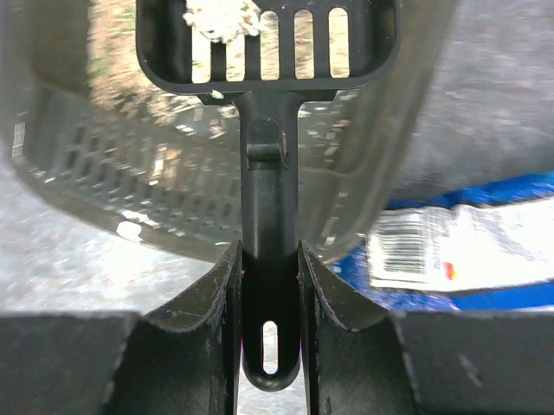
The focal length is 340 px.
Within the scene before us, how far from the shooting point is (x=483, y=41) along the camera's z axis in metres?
0.281

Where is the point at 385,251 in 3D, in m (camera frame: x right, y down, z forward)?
(0.081, 0.032, 0.250)

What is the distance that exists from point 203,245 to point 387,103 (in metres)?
0.145

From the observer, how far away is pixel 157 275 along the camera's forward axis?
0.291 meters

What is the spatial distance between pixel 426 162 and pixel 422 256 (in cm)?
9.5

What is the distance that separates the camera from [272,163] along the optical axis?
0.427ft

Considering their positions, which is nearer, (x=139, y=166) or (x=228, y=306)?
(x=228, y=306)

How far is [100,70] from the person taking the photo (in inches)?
10.45

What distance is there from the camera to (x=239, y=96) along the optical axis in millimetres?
133

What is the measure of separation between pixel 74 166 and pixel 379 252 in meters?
0.215

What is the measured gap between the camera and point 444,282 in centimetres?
23.0

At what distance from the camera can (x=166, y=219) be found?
212 millimetres

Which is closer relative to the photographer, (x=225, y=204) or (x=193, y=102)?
(x=225, y=204)

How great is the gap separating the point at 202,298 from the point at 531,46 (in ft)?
1.135

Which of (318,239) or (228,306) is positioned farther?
(318,239)

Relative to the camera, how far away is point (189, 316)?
7.4cm

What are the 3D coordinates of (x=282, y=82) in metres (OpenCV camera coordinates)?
(0.003, -0.048, 0.130)
